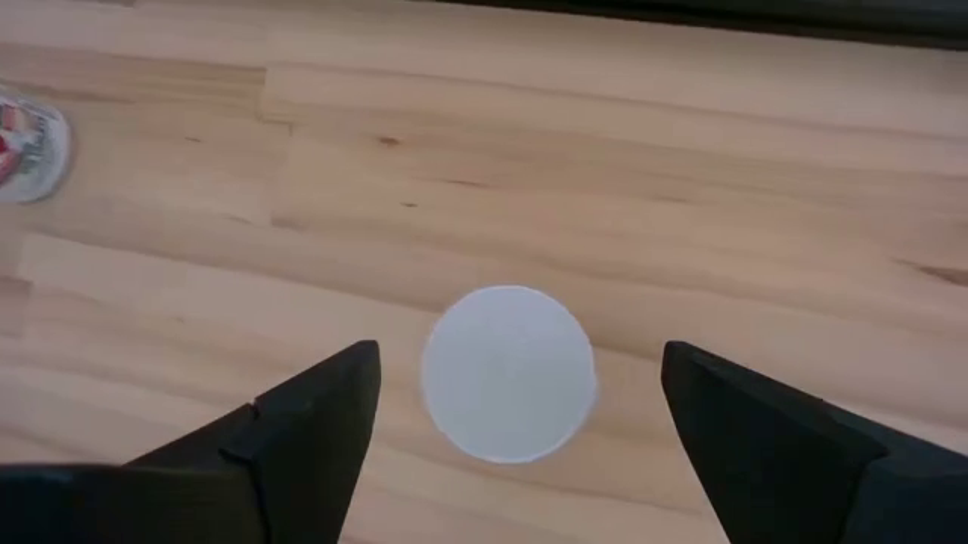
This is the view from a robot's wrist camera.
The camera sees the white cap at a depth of 5.0 inches.
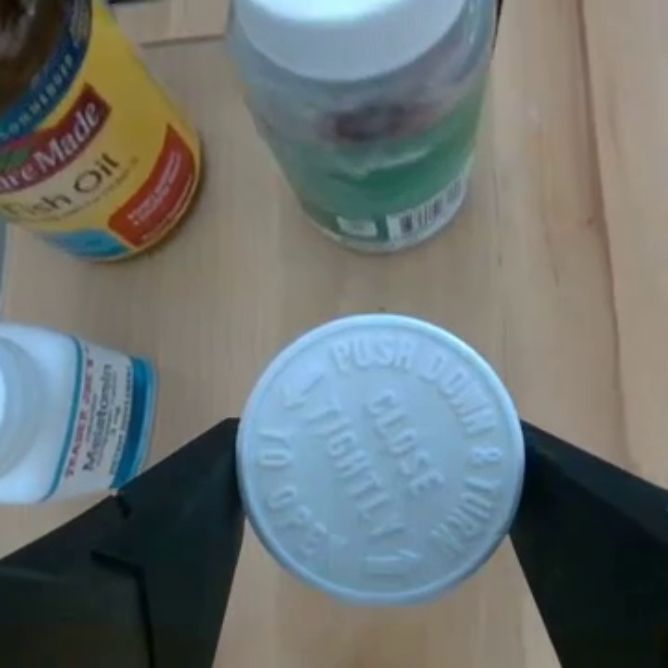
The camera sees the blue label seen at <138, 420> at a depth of 8.1 inches.
